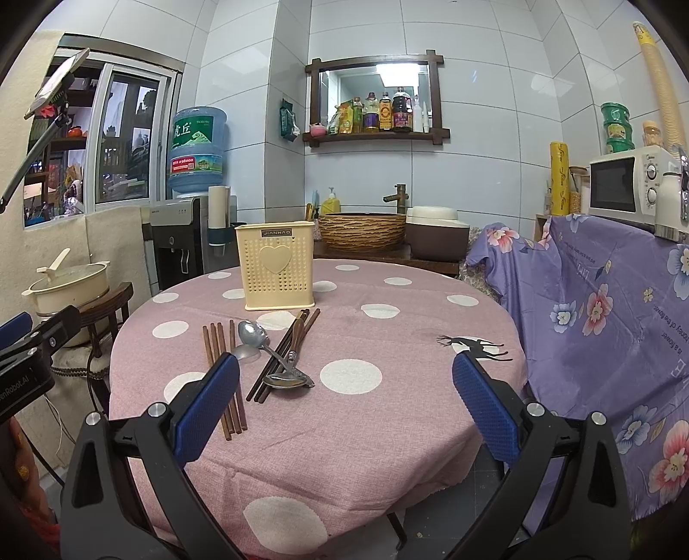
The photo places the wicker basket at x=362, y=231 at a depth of 970 millimeters.
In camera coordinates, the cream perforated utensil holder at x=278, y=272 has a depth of 465 millimeters.
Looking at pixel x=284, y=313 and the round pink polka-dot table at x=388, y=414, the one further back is pixel x=284, y=313.
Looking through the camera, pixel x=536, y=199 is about 1076 millimeters away.
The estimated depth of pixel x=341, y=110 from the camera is 1180 millimeters.
